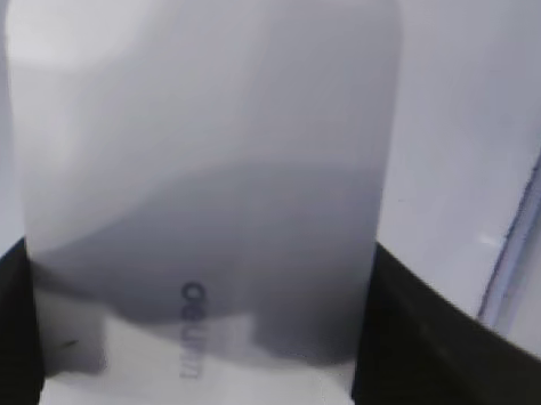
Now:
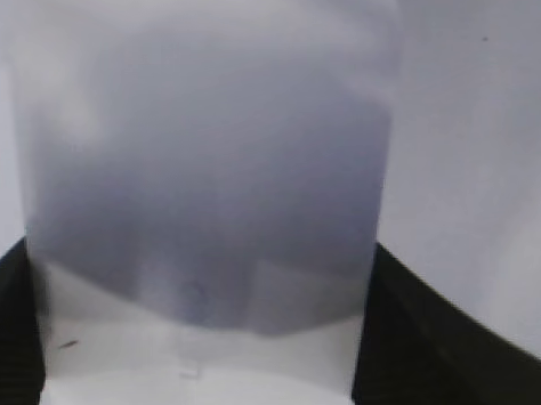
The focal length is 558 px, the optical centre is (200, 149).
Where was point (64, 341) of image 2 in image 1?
moved
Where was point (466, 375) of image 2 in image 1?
on the gripper
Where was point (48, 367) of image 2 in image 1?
moved
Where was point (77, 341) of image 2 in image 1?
moved
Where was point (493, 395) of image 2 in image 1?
on the gripper
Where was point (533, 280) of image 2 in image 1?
out of view
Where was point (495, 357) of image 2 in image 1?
on the gripper
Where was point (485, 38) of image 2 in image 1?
out of view
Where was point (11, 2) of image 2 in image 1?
out of view
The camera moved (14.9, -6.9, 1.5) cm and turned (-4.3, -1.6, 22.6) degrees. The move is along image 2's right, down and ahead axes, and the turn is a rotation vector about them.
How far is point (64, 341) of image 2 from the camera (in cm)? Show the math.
Same point in image 1: it moved, so can't triangulate
Depth ≈ 10.6 cm
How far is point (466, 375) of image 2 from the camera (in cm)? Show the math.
Same point in image 1: it moves with the camera, so can't triangulate
Depth ≈ 6.9 cm
